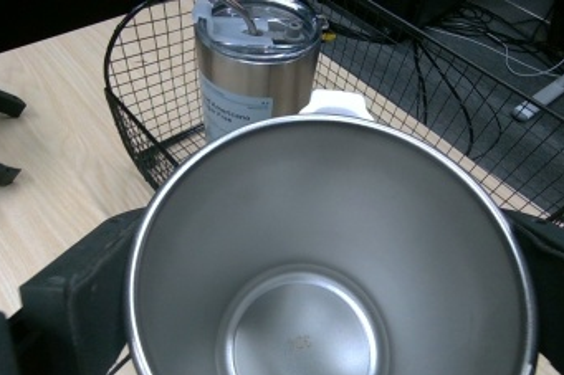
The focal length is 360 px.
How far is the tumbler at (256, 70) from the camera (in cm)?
24.5
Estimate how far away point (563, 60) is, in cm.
159.5
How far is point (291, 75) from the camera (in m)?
0.237
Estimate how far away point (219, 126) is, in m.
0.276
